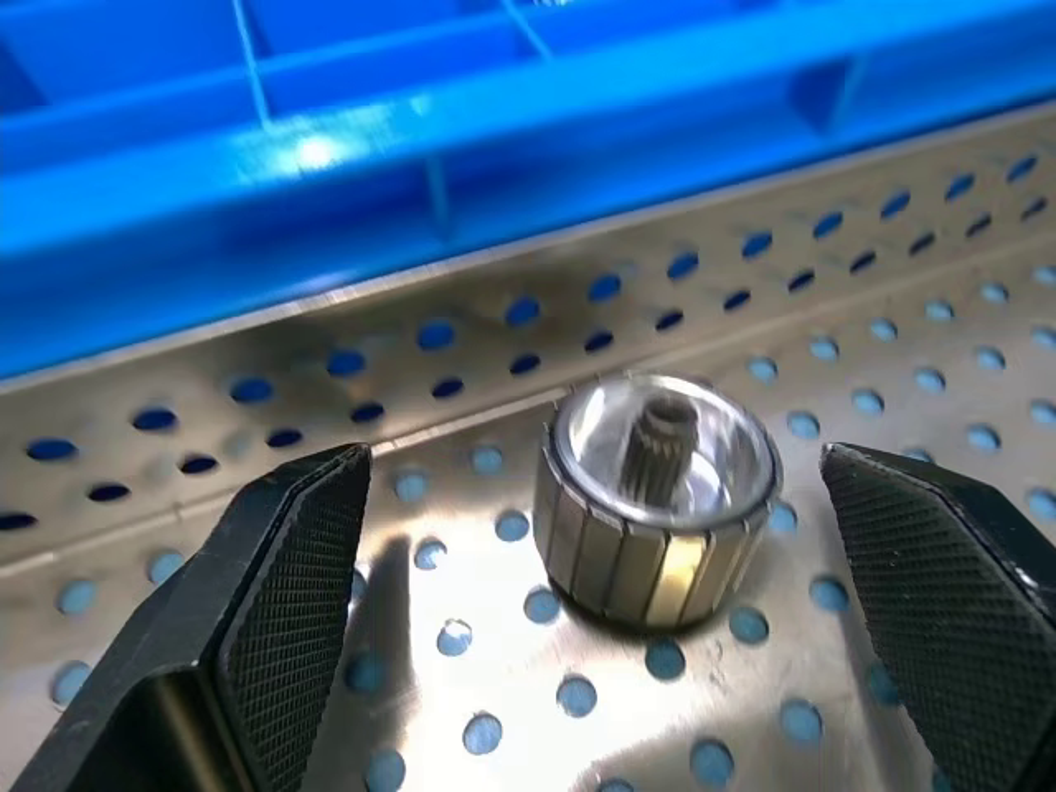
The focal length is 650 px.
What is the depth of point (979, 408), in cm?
13.0
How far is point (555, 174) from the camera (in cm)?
10.0
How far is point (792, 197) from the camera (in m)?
0.109
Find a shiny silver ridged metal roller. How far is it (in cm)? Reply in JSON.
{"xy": [657, 487], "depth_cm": 8.9}
